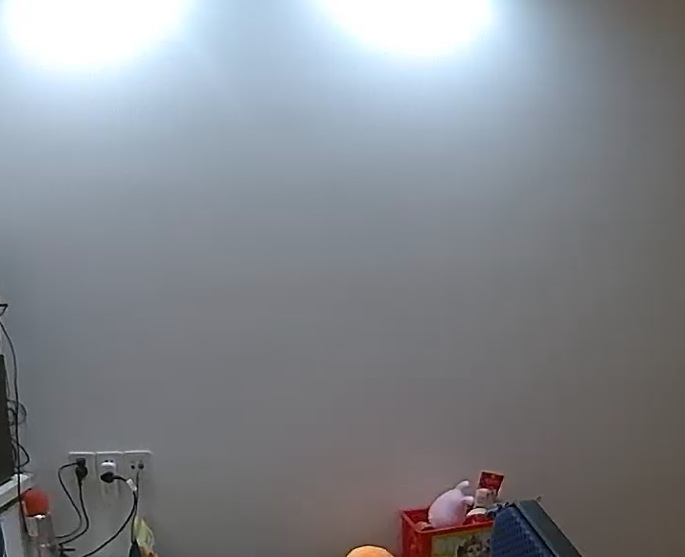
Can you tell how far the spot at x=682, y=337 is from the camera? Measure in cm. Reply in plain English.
The spot at x=682, y=337 has a depth from the camera of 192.6 cm.

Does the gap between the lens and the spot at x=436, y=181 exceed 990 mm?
Yep

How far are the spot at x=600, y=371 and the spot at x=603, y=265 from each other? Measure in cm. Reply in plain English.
From the spot at x=600, y=371 to the spot at x=603, y=265 it is 35.5 cm.

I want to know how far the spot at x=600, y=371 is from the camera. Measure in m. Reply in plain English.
From the lens, the spot at x=600, y=371 is about 1.842 m away.

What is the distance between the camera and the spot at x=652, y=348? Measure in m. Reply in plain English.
The spot at x=652, y=348 sits 1.894 m from the camera.

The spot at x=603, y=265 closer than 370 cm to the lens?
Yep

